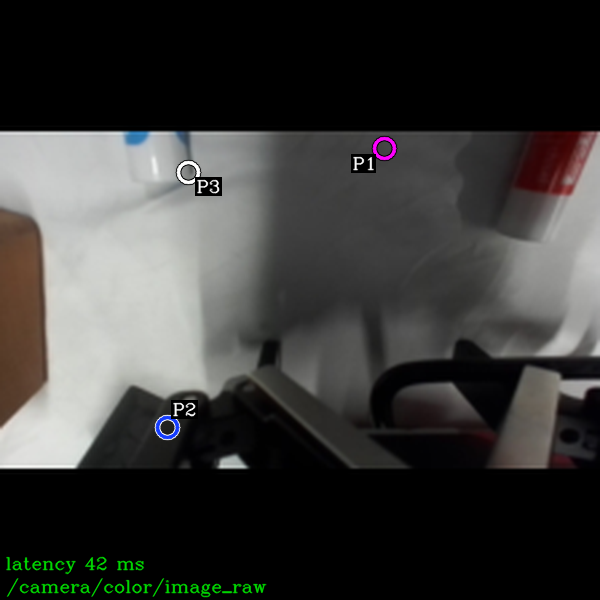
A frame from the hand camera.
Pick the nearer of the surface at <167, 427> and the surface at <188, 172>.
surface at <167, 427>

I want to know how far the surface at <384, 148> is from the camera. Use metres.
0.116

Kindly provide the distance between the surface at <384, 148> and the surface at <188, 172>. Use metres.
0.070

